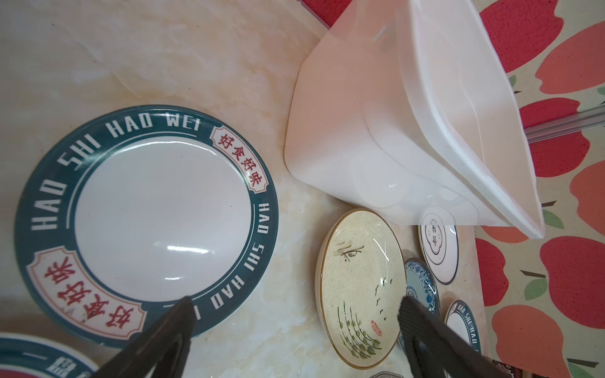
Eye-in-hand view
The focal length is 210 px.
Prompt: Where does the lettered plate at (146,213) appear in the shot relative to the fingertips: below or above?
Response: above

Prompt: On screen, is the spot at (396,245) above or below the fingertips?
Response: above

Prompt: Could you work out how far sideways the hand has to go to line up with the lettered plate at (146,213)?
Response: left by 12.4 centimetres

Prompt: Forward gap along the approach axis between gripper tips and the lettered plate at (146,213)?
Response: 8.3 centimetres

